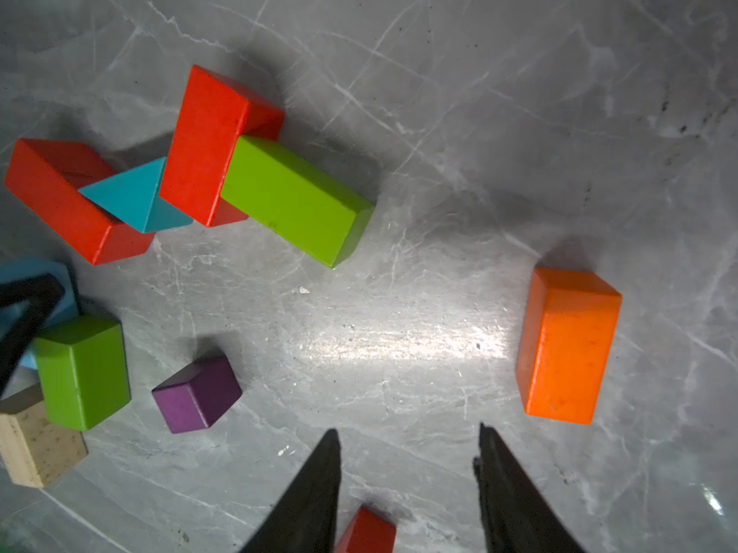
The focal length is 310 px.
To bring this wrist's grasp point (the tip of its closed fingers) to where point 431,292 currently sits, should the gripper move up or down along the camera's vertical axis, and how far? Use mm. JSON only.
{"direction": "up", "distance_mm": 41}

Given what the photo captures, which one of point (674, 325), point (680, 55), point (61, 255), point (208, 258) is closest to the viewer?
point (680, 55)

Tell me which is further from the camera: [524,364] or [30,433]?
[30,433]

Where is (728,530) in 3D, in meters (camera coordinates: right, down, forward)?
(0.202, 0.134, 0.158)

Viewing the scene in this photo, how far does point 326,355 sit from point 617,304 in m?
0.152

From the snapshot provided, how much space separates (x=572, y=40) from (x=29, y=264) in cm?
31.4

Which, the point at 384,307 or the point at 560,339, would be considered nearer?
the point at 560,339

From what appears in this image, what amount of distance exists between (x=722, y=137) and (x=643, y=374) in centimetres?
10.8

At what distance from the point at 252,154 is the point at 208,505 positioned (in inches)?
10.34

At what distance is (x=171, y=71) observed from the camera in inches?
6.81

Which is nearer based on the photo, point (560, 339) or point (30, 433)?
point (560, 339)

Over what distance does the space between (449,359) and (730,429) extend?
5.76 inches

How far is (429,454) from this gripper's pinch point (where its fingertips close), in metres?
0.119

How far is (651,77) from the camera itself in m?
0.118

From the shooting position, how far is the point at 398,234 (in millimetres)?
164

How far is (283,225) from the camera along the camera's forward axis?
14.6 cm

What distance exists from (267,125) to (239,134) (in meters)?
0.019

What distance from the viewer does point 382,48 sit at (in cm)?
14.3

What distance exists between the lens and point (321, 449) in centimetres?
8.8

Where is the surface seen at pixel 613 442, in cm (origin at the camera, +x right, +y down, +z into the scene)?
(13.7, 8.7, 16.3)

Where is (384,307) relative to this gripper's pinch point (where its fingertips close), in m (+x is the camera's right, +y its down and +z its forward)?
(0.001, -0.033, 0.081)

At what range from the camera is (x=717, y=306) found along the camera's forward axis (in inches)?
5.22

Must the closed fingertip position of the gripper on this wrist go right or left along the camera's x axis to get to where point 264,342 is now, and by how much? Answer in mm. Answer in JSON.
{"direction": "left", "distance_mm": 74}

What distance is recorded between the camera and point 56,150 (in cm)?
18.0

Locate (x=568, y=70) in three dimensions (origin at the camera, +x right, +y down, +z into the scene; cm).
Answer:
(8.7, -8.3, 12.6)

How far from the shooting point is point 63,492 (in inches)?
11.95

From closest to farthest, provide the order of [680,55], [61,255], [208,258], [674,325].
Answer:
[680,55] → [674,325] → [208,258] → [61,255]
